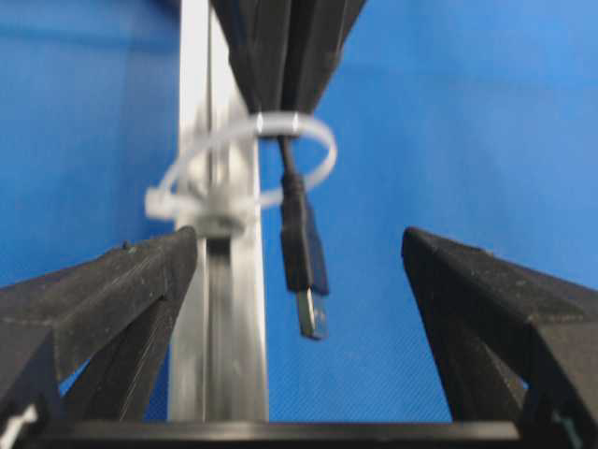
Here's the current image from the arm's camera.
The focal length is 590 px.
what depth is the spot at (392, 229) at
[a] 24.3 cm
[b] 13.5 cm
[a]
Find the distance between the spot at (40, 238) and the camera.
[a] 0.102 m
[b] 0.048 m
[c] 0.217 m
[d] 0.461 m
[c]
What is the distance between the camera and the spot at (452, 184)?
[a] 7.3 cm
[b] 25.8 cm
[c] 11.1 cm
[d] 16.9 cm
[b]
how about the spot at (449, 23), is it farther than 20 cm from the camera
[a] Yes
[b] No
[a]
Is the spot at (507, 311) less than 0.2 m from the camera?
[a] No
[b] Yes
[b]
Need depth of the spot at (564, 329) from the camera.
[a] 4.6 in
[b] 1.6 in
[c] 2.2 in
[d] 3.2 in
[d]
